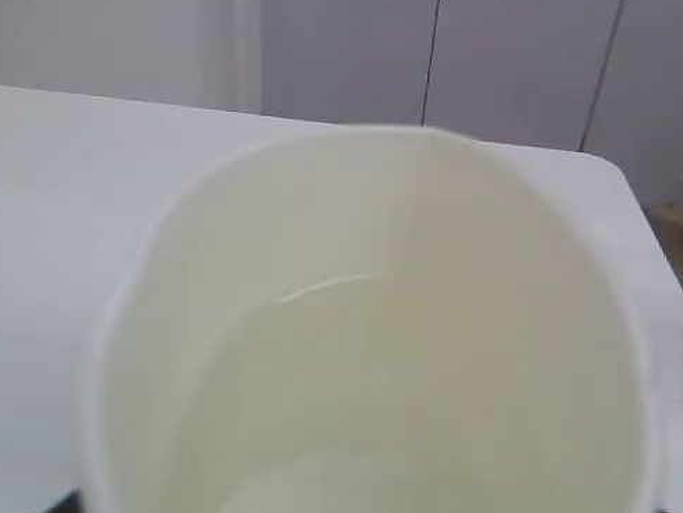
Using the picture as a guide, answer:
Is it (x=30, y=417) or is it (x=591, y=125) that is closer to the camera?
(x=30, y=417)

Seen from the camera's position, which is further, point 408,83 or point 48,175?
point 408,83

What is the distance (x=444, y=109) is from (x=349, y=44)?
0.229 metres

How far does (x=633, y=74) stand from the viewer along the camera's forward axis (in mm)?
1358

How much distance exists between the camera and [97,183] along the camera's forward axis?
400 millimetres

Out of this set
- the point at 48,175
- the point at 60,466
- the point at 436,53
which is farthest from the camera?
the point at 436,53

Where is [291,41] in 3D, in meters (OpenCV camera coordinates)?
(-0.093, -0.396, 1.270)

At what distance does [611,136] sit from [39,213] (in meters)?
1.295

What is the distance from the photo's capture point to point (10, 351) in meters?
0.279

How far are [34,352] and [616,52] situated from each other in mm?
1305

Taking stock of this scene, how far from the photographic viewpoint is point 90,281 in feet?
1.048

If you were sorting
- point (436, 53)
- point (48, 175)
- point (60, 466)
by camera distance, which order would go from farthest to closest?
1. point (436, 53)
2. point (48, 175)
3. point (60, 466)

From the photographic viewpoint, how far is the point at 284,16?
1246 mm

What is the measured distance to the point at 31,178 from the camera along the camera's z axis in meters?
0.402

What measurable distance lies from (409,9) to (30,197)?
3.302 feet

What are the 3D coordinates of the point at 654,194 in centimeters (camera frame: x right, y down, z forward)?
(68.1, -13.4, 151.1)

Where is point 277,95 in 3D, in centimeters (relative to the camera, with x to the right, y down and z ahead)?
(-12.3, -30.8, 132.1)

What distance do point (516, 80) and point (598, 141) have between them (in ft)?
0.779

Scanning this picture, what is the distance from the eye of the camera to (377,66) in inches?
51.18

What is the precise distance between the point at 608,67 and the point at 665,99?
15.0 centimetres

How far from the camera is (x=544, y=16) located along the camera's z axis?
127.3 cm

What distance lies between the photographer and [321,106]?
52.67 inches
